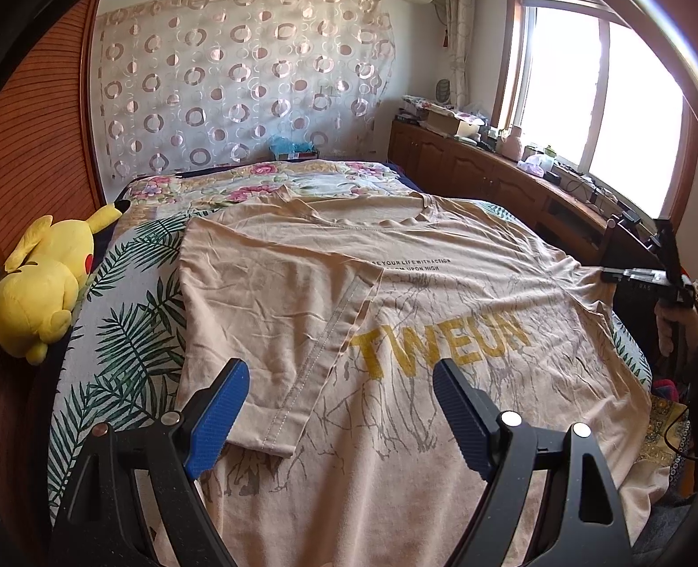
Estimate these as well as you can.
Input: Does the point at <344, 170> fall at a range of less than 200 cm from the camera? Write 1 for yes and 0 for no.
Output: 1
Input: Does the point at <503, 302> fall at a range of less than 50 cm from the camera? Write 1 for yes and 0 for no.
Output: 1
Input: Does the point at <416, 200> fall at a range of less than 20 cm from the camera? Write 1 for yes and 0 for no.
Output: 0
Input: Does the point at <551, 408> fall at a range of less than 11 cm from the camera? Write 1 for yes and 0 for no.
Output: 0
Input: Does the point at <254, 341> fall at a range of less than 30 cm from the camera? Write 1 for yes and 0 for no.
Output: 1
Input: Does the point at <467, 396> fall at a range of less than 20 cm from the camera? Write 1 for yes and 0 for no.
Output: 1
